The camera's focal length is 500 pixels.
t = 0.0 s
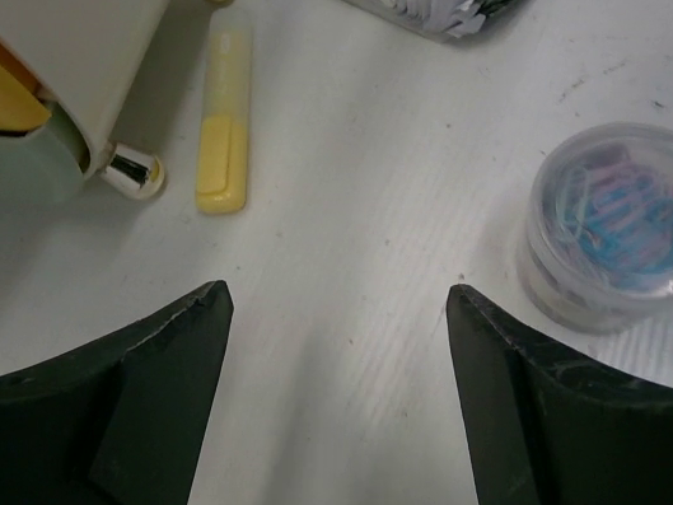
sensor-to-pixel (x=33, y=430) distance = 0.06 metres
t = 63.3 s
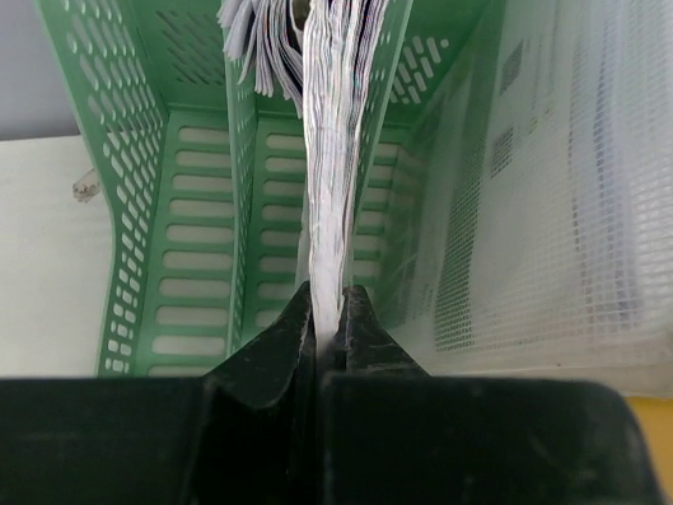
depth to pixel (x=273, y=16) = 0.12 metres
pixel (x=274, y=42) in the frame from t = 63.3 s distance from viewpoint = 0.12 metres
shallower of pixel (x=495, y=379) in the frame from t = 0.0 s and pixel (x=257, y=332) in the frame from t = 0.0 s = pixel (x=495, y=379) in the frame from t = 0.0 s
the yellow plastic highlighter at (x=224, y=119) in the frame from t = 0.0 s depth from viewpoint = 0.24 metres
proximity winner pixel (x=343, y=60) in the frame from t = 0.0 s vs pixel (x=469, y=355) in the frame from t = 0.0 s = pixel (x=469, y=355) in the frame from t = 0.0 s
